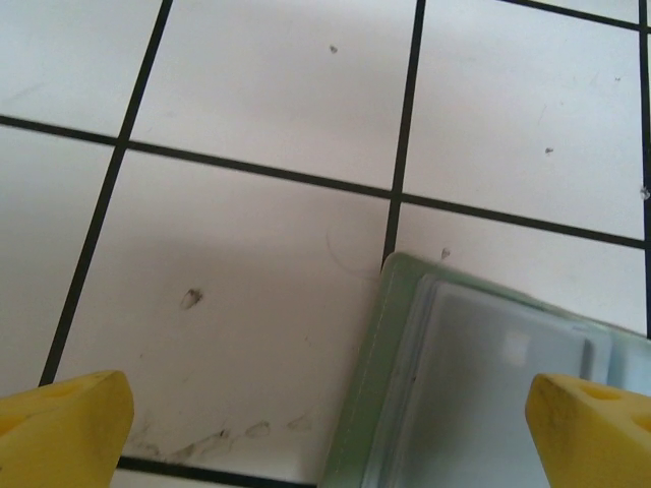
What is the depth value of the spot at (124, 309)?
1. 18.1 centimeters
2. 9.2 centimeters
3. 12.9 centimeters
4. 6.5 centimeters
3. 12.9 centimeters
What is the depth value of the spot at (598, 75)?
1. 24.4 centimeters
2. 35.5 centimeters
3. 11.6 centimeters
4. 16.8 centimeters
4. 16.8 centimeters
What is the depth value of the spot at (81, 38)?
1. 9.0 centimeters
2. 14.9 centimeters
2. 14.9 centimeters
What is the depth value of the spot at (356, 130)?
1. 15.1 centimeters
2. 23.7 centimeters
1. 15.1 centimeters
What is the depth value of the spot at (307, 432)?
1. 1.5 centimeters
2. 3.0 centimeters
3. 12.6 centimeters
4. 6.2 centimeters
3. 12.6 centimeters
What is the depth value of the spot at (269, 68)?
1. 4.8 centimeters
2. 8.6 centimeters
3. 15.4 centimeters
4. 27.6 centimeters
3. 15.4 centimeters
